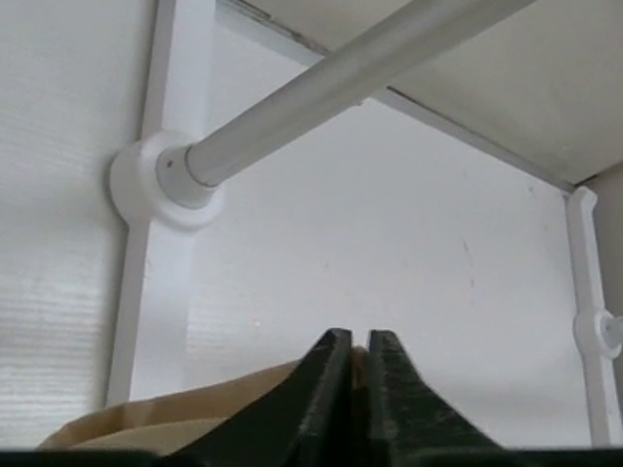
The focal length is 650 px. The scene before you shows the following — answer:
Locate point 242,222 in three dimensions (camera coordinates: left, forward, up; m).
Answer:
(0.042, 0.418, 0.006)

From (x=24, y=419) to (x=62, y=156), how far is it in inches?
5.27

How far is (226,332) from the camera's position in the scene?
0.383 meters

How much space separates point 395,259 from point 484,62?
210 millimetres

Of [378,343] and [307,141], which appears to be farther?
[307,141]

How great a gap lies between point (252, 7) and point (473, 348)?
0.325 meters

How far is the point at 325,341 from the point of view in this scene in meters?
0.132

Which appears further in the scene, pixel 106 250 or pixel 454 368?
pixel 454 368

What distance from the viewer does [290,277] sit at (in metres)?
0.430

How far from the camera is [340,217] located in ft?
1.581

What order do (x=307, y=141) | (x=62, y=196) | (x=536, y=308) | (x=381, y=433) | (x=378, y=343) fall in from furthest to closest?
(x=536, y=308) > (x=307, y=141) > (x=62, y=196) > (x=378, y=343) > (x=381, y=433)

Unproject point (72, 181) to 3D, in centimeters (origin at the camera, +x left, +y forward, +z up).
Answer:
(12.3, 35.1, 2.6)

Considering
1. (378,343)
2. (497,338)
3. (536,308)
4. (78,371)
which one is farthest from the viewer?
(536,308)

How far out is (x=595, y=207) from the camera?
82.8cm

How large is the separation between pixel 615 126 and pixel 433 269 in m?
0.332

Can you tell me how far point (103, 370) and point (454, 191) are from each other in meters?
0.378

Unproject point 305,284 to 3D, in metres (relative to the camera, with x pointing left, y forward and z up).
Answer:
(0.003, 0.437, -0.034)

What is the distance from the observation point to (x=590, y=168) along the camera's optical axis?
0.801 metres

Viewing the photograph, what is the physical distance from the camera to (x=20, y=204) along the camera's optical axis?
33.0 centimetres

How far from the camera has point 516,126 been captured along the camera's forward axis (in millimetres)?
683

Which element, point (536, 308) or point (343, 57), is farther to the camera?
point (536, 308)

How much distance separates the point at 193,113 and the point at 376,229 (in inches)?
7.04

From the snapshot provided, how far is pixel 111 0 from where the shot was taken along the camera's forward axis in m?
0.407
